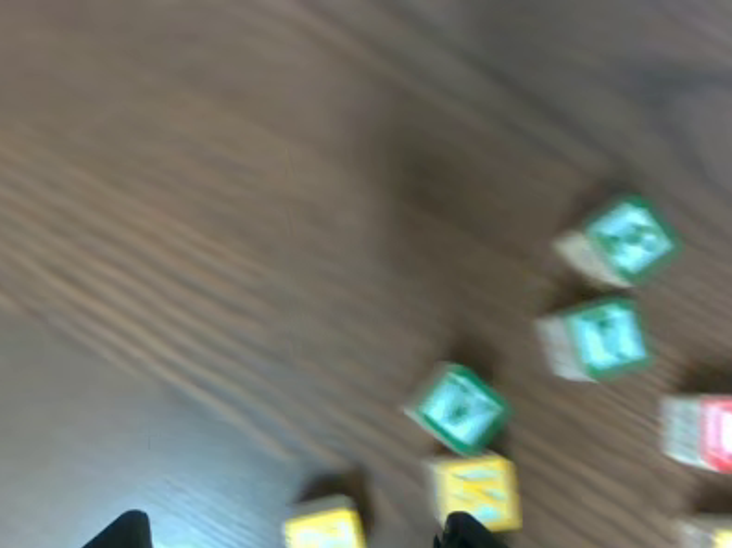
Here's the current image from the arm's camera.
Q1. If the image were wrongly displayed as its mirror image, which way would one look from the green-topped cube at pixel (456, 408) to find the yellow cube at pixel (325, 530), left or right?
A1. Right

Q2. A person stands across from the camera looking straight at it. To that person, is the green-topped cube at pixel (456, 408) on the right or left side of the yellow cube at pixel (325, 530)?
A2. Left

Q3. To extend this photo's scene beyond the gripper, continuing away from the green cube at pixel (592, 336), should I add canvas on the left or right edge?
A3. Left

